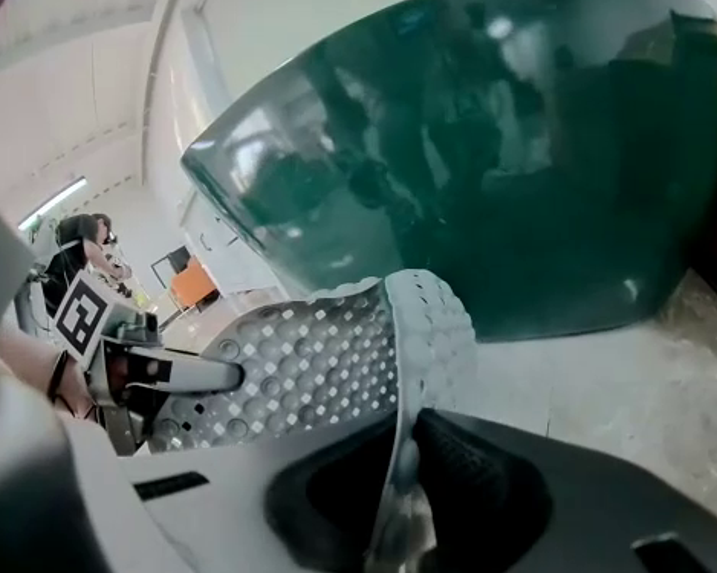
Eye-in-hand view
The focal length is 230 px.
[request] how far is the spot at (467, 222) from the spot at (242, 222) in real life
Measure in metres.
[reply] 0.410 m.
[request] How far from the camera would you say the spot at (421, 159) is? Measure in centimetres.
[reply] 23.8 cm.
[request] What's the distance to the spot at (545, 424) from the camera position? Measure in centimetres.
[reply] 23.1 cm.
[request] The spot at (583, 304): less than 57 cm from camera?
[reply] Yes.
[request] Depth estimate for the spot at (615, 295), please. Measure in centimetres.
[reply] 22.0 cm.
